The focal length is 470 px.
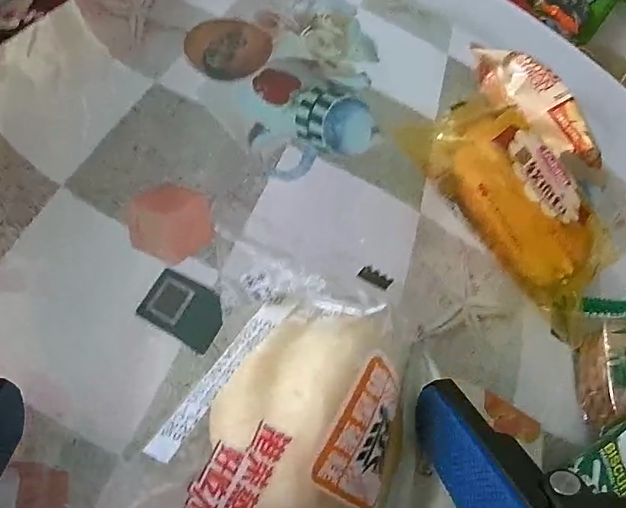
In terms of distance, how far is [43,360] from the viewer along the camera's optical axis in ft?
0.380

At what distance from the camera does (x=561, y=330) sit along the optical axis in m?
0.198

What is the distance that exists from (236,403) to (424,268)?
0.113 metres

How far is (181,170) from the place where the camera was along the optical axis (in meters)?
0.166

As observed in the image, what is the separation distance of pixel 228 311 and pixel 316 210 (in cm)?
5.5

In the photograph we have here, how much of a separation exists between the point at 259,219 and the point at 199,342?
5.1 cm

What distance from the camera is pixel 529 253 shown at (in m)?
0.180

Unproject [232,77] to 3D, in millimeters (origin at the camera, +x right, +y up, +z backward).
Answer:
(-34, 80, -200)

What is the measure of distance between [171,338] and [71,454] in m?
0.046

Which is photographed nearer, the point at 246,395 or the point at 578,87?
the point at 246,395

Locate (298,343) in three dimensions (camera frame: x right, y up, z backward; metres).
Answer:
(-0.003, -0.019, -0.099)

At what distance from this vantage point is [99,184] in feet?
0.491

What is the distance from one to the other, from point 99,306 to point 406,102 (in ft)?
0.593

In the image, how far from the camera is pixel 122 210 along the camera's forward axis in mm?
149

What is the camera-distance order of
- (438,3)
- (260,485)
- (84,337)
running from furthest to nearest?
(438,3) > (84,337) > (260,485)

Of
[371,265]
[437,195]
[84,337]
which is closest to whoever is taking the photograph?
[84,337]

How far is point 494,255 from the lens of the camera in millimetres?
202

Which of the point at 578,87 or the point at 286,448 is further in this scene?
the point at 578,87

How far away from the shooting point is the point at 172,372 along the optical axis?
0.131 m

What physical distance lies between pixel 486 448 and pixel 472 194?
124 millimetres

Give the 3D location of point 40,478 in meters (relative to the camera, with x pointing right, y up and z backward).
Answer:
(-0.071, -0.062, -0.101)

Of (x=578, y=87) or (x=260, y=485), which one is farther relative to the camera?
(x=578, y=87)

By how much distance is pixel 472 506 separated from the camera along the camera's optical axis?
85 millimetres
